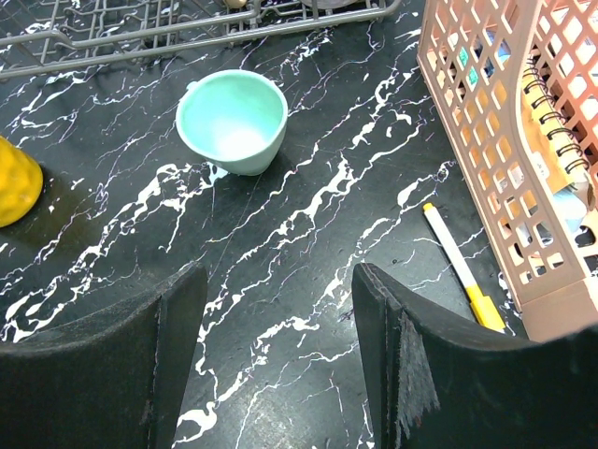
### Are both of these false from the camera's view: 'the small teal ceramic cup at (231, 112) is right of the gripper' and 'the gripper is left of the small teal ceramic cup at (231, 112)'?
yes

### For an arm entering from the left edge of the camera's view, which of the small teal ceramic cup at (231, 112) or the yellow cup at (21, 178) is first in line?
the yellow cup

### Splitting the photo into two halves along a vertical line through the gripper, is the yellow cup at (21, 178) missing from the left or right part?
right

